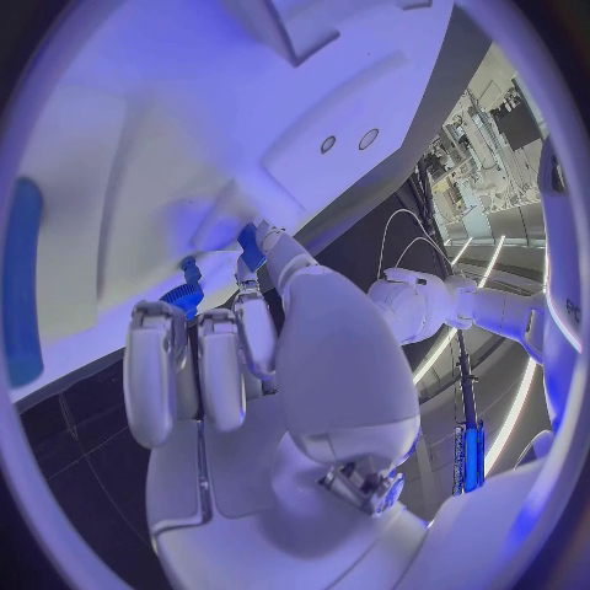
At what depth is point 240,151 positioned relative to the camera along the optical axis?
0.240 feet

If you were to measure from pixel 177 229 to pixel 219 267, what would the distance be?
0.091 meters

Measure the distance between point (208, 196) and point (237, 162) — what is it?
2.3 centimetres

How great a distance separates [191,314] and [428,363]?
9.119 feet

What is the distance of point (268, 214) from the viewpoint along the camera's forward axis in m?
0.140

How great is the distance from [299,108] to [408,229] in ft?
2.572

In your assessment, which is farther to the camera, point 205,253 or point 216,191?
point 205,253

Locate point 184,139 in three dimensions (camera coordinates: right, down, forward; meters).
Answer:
(-0.043, -0.051, 0.048)

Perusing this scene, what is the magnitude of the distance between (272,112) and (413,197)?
30.73 inches

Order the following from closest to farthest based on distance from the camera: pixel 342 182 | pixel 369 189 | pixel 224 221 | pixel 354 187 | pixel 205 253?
1. pixel 224 221
2. pixel 205 253
3. pixel 342 182
4. pixel 354 187
5. pixel 369 189

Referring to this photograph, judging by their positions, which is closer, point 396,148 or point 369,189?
point 396,148

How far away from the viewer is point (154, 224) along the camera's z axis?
70 millimetres

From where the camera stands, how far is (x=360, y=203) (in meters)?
0.344

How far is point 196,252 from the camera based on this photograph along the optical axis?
0.123 m

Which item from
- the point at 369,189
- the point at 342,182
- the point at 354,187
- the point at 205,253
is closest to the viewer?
the point at 205,253

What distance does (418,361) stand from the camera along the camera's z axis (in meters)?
1.032

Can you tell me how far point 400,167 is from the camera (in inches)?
10.56

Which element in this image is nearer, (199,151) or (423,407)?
(199,151)

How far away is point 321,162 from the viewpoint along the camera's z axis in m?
0.111

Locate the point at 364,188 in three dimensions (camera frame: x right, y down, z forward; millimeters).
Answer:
(136, -152, 258)

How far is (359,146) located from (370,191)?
220mm

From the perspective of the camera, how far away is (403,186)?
21.34 inches

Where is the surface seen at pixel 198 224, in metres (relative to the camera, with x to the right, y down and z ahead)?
(-0.061, -0.038, 0.098)
